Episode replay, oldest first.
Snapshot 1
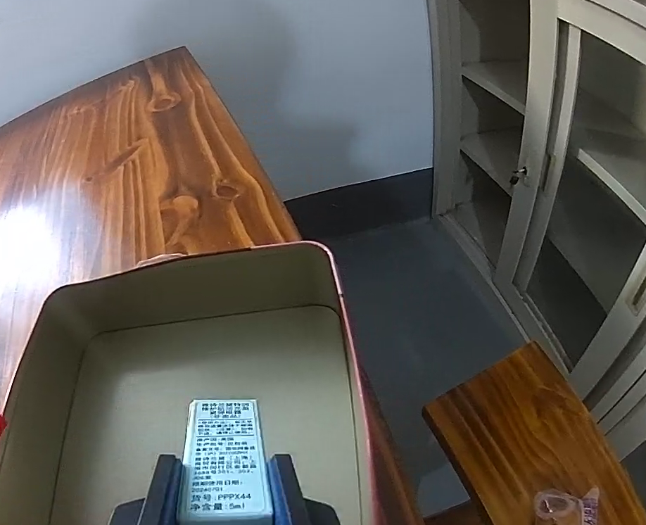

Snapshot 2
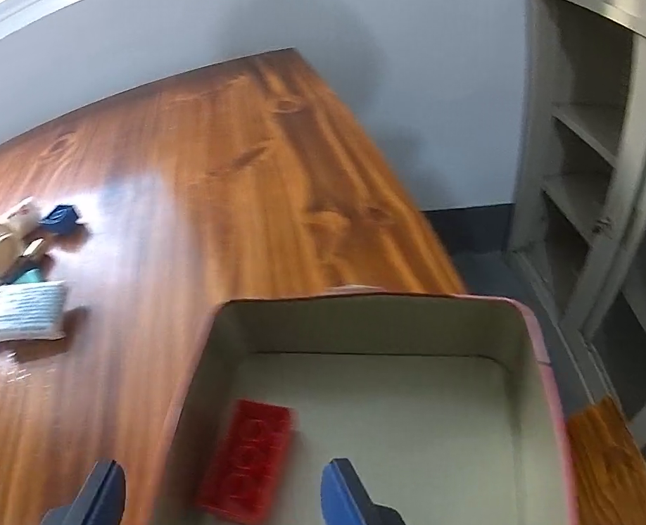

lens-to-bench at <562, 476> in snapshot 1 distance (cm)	45
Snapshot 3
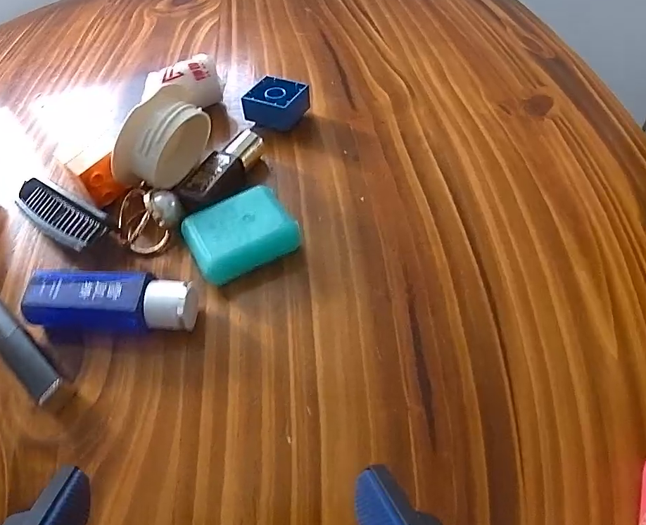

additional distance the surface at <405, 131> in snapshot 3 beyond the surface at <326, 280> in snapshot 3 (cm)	7
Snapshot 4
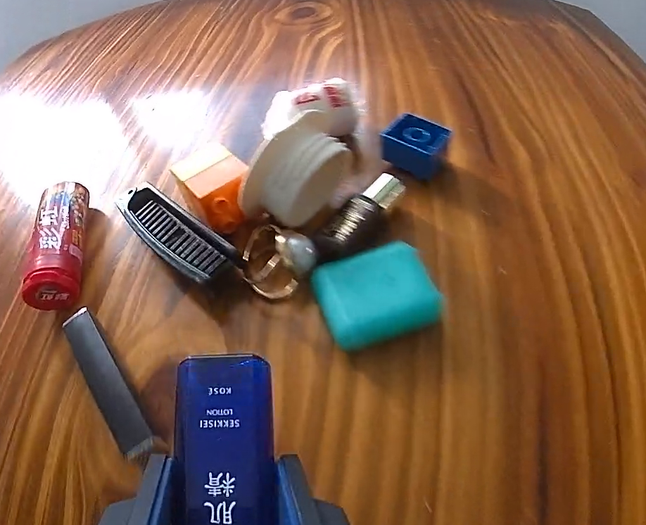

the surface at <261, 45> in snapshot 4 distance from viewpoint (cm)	40
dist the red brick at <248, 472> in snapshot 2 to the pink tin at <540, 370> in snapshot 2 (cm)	16
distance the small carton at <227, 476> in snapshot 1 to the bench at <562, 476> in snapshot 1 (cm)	53
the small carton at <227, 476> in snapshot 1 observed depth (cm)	10
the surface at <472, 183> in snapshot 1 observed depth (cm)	137
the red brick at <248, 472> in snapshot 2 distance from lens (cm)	20
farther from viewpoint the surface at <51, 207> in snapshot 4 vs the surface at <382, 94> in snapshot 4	surface at <382, 94> in snapshot 4
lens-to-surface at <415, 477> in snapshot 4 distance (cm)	15
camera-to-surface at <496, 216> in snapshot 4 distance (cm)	23
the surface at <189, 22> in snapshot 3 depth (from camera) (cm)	39
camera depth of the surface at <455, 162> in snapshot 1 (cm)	130
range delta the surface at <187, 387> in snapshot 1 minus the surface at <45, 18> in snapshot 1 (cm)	-42
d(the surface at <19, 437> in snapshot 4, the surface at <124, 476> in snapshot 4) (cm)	7
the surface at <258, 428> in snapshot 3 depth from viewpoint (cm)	17
